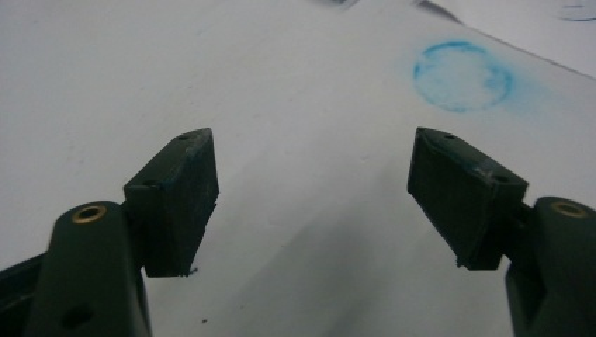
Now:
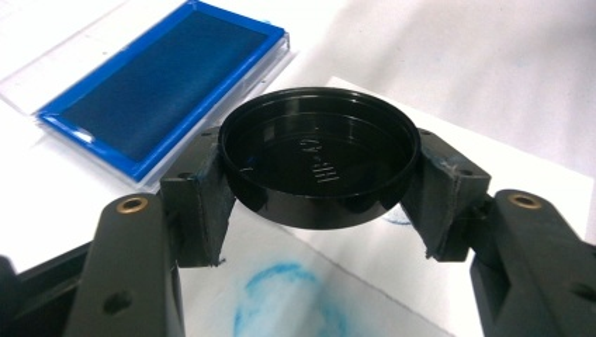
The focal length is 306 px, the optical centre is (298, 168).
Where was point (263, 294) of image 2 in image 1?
[438, 57]
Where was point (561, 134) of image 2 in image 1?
out of view
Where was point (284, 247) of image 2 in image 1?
[456, 32]
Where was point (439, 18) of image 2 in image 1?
out of view
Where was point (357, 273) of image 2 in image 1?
[525, 49]
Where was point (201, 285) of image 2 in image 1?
[386, 50]
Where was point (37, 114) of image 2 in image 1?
out of view
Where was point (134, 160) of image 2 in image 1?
out of view
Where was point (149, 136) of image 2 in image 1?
out of view
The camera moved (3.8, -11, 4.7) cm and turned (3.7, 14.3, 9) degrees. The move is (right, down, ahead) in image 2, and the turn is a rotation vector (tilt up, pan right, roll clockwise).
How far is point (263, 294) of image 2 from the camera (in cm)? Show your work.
In image 1: (438, 57)
Lens distortion: small
Corrected for the turn = (438, 57) rotated by (-3.7, -14.3, -9) degrees = (336, 73)
Shift in y = 73 − 294 = -221 px
Pixels from centre = 73 − 168 = -95 px
Depth = (focal length × move down − pixels from centre × move ahead) ÷ shift = (306 × (-11) − (-95) × 4.7) ÷ (-221) = (-3366 − (-446.5)) ÷ (-221) = -2919.5 ÷ (-221) = 13.2 cm
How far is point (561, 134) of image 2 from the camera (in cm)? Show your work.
In image 1: out of view, so can't triangulate
Estimated depth ≈ 16.9 cm
